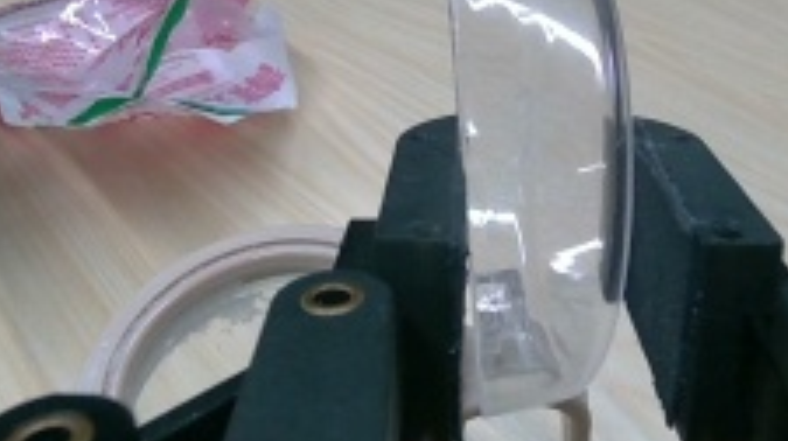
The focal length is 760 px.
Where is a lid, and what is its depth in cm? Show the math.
Pixel: (537, 148)
Edges: (465, 166), (629, 159)
Size in pixels = sqrt((629 - 465)**2 + (166 - 159)**2) = 164 px
Real size ~ 2.0 cm
Distance = focal length * real size / size in pixels = 760 * 2.0 / 164 = 9.3 cm
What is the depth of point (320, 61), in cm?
40.9
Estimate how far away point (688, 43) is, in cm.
42.4
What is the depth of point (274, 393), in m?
0.058
